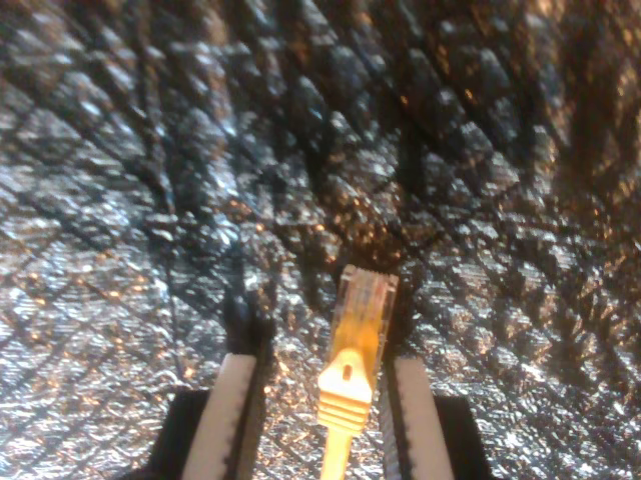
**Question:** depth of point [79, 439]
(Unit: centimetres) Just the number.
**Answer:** 14.6

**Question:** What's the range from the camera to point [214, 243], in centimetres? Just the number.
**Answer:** 12.1

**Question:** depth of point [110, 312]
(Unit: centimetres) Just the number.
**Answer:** 12.8

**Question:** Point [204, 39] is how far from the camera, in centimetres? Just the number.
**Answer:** 9.8

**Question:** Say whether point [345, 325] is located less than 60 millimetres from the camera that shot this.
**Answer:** No

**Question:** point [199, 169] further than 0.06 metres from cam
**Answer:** Yes

